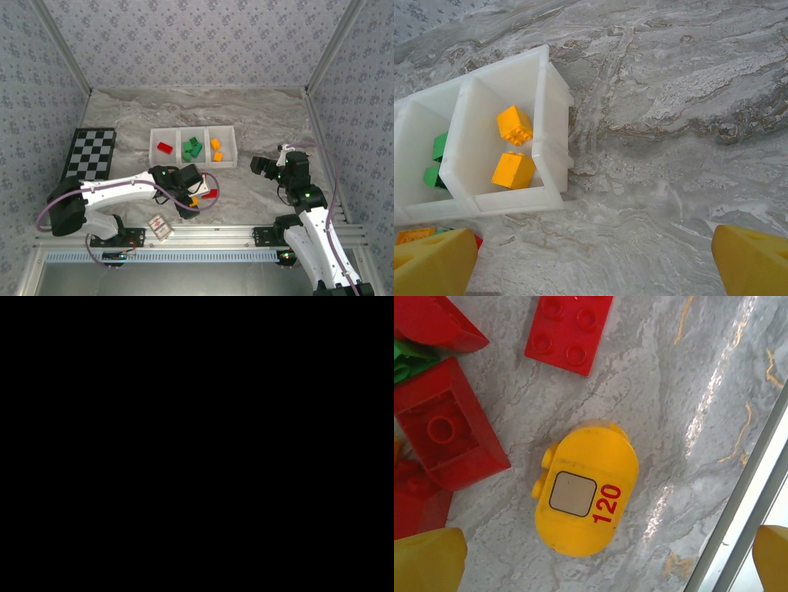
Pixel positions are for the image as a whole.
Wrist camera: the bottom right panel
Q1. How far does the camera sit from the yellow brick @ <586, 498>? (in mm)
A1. 131 millimeters or so.

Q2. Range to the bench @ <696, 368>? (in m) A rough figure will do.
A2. It's about 0.15 meters away.

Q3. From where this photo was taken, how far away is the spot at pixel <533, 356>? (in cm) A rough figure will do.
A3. I'd say 13 centimeters.

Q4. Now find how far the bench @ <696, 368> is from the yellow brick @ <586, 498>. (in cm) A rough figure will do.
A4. That's roughly 9 centimeters.

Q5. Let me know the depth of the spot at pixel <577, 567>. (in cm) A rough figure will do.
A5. Depth: 17 centimeters.

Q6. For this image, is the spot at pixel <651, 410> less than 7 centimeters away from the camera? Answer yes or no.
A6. No

